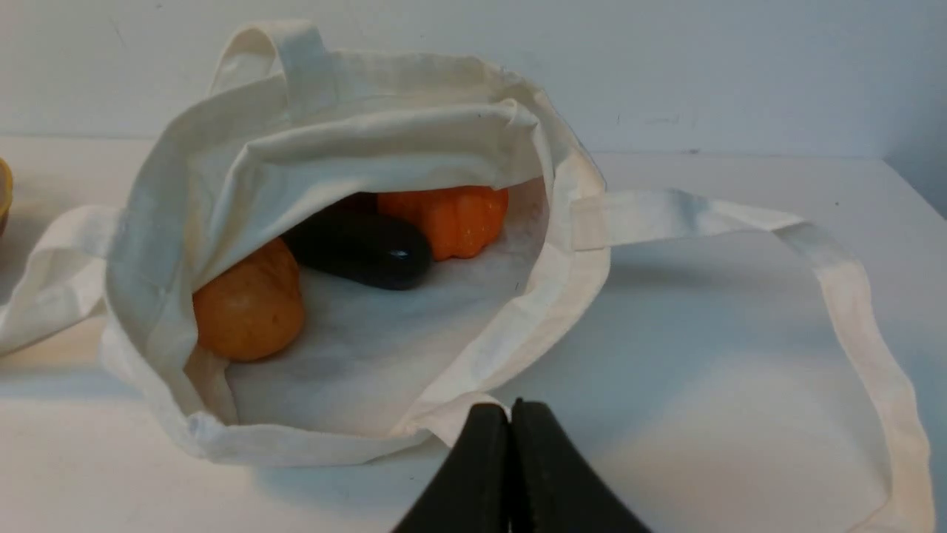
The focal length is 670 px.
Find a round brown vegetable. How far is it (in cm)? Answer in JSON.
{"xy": [248, 304], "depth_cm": 32.3}
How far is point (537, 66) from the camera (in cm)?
53.0
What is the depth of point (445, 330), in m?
0.370
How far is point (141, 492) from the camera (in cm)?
27.7
